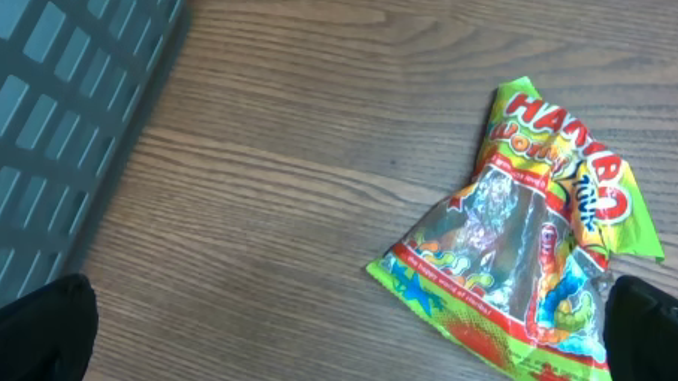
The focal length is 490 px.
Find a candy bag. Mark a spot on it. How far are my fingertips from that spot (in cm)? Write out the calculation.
Where the fingertips would meet: at (338, 303), depth ≈ 9.5 cm
Candy bag: at (496, 266), depth ≈ 26.5 cm
Forward = object depth − fingertip depth = 26.5 − 9.5 = 17.0 cm
Right of the fingertips ≈ 8.5 cm
Down from the fingertips ≈ 4.0 cm
Total distance = √(forward² + right² + down²) = √(17.0² + 8.5² + 4.0²) = 19.4 cm
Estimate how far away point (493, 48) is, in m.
0.346
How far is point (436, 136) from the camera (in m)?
0.330
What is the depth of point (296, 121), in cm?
34.2
